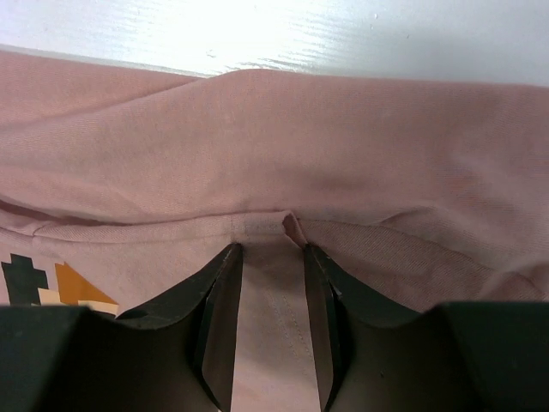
how much further forward from the jaw tips to the pink cloth near <134, 171>
A rough figure will do.
0.03m.
do i go right to grab the pink cloth near <134, 171>?
No.
